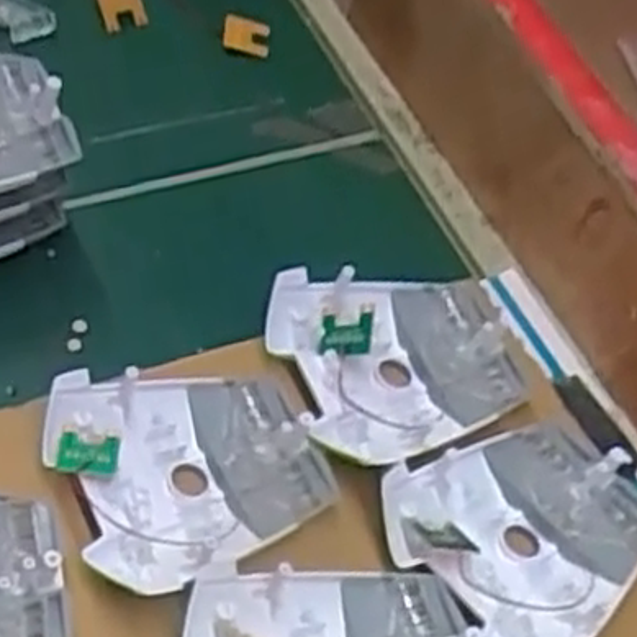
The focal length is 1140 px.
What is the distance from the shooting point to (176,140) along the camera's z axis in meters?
0.605

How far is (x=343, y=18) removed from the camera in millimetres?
686

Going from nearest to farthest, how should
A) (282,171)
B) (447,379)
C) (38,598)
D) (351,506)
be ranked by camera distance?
(38,598) → (351,506) → (447,379) → (282,171)

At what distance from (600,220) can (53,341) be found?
0.255m

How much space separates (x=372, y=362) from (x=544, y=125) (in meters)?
0.140

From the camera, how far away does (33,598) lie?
417 mm

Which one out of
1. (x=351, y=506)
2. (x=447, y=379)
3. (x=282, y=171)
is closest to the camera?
(x=351, y=506)

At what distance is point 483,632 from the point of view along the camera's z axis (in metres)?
0.456

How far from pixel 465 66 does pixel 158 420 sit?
25.0cm

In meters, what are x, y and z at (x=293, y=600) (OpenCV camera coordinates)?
(-0.009, 0.109, 0.440)

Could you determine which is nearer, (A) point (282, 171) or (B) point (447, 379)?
(B) point (447, 379)

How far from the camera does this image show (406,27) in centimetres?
63.3

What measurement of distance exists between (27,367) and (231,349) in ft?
0.304

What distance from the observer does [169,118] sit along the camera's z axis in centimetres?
60.8

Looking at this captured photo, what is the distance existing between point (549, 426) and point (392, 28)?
247mm

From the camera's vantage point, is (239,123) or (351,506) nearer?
(351,506)

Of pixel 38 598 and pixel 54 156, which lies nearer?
pixel 38 598

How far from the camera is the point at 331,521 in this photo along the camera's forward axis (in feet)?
1.543

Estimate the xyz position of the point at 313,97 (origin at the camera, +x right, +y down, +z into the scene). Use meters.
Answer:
(-0.004, -0.119, 0.640)

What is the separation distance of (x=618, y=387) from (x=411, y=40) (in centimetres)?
21.2

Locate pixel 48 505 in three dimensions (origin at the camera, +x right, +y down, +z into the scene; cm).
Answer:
(-10.7, 7.4, 44.1)

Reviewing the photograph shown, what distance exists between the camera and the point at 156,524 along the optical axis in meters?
0.456

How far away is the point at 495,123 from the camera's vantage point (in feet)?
1.939
